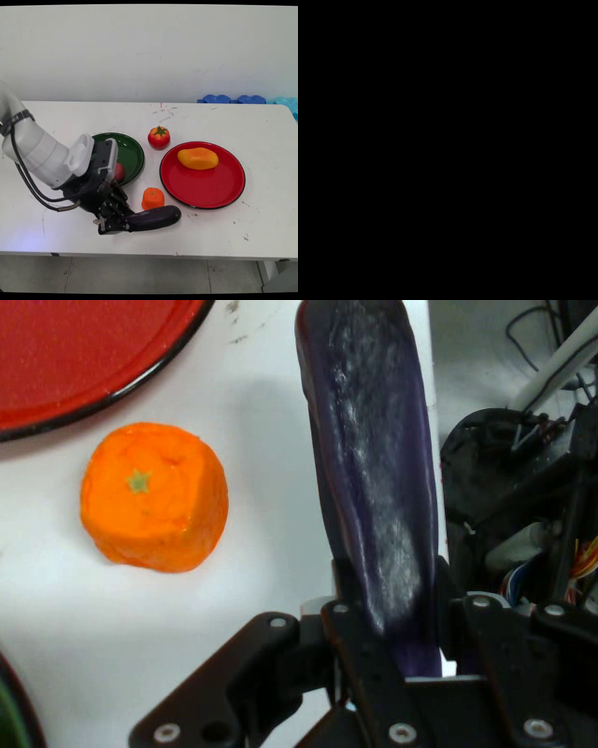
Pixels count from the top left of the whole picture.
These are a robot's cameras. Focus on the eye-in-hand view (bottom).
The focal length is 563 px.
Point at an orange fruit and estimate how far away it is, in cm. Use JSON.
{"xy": [154, 495], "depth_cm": 22.4}
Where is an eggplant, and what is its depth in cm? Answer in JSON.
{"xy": [374, 476], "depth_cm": 17.5}
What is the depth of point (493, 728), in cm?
10.2
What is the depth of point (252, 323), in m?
0.306
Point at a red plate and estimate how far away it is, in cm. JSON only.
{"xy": [75, 357], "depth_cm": 28.1}
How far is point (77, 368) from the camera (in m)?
0.279
